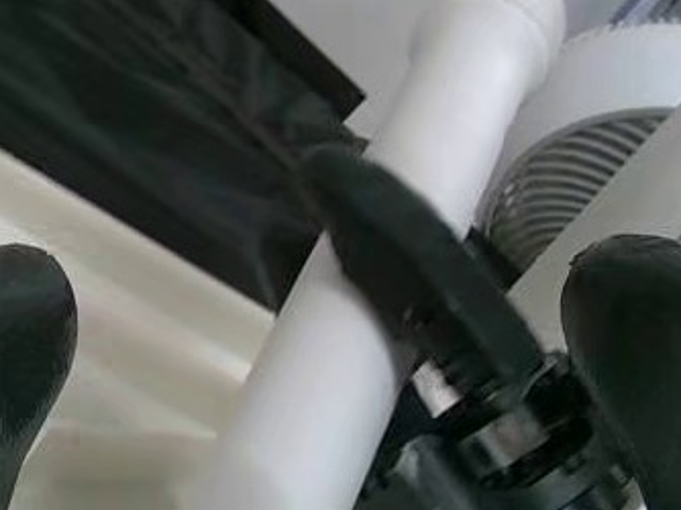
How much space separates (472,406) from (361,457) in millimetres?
28

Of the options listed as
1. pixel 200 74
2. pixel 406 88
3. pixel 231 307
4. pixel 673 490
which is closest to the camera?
pixel 673 490

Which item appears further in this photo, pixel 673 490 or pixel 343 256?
pixel 343 256

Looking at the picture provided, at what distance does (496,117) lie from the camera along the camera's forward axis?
0.880ft

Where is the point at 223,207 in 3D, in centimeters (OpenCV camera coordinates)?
(-6.2, -2.5, 43.5)

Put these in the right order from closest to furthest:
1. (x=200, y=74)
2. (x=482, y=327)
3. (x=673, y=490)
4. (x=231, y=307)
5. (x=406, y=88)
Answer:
(x=673, y=490) < (x=482, y=327) < (x=406, y=88) < (x=231, y=307) < (x=200, y=74)

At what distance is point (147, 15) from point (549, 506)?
48.0 cm

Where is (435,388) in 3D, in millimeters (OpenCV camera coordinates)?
(22, 31, 201)

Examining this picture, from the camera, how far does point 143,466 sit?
28.4cm

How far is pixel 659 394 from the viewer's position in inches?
3.50

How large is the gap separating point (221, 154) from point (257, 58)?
16.1 centimetres

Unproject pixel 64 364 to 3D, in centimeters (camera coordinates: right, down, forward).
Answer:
(-3.2, 1.3, 9.5)

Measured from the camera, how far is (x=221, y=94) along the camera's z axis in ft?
1.776

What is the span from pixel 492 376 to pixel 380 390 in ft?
0.092

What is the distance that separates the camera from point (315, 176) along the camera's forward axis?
8.33 inches

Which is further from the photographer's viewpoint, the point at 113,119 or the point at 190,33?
the point at 190,33

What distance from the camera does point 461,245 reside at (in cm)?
20.0

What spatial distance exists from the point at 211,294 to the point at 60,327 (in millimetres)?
269

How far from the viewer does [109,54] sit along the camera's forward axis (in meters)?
0.499

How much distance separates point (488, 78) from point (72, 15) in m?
0.328

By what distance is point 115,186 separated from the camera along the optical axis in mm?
396

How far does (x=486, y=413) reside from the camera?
19.3cm

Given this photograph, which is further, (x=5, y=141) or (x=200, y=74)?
(x=200, y=74)
